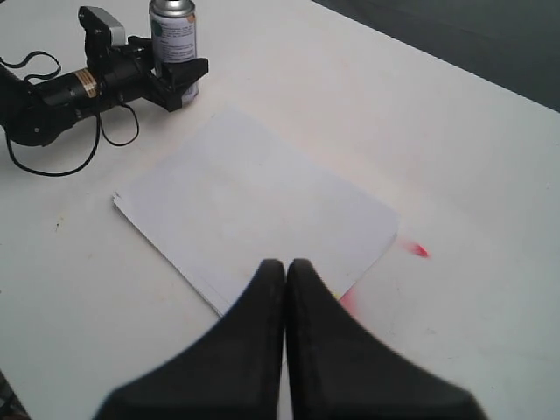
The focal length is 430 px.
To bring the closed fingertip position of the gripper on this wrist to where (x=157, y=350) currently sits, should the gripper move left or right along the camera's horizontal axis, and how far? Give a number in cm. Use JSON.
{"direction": "left", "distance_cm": 13.3}

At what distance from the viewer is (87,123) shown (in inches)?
26.68

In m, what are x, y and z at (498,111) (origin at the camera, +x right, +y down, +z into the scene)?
(0.307, -0.113, 0.609)

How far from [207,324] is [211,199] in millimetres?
164

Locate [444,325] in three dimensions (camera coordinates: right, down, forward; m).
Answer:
(0.173, 0.140, 0.455)

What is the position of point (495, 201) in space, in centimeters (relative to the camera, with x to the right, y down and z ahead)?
(26.5, 1.1, 53.1)

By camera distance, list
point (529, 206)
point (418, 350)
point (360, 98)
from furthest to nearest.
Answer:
1. point (360, 98)
2. point (529, 206)
3. point (418, 350)

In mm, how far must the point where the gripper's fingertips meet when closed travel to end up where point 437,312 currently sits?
393

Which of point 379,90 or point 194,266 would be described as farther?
point 379,90

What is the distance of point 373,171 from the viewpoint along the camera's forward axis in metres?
0.575

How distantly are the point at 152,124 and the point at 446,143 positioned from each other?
429 millimetres

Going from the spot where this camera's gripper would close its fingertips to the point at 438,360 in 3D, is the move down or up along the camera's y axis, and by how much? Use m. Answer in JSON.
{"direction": "down", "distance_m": 0.136}

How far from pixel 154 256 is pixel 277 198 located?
0.560 feet

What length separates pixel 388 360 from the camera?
2.68 inches

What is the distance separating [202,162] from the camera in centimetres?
60.9

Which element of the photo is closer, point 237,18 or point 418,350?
point 418,350

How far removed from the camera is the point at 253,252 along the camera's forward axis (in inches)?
20.51

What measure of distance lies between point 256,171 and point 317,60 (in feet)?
0.792

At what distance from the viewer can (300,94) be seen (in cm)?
66.9

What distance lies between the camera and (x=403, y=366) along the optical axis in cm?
6.7

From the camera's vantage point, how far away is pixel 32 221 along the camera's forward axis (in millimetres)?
583

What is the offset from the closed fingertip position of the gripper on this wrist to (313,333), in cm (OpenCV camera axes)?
(0.5, -0.8, -4.3)

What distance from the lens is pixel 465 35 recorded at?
90.6 centimetres

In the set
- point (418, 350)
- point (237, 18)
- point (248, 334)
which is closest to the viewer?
point (248, 334)

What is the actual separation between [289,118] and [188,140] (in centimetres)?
15.2

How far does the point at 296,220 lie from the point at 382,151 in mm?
160

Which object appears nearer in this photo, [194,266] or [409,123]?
[194,266]
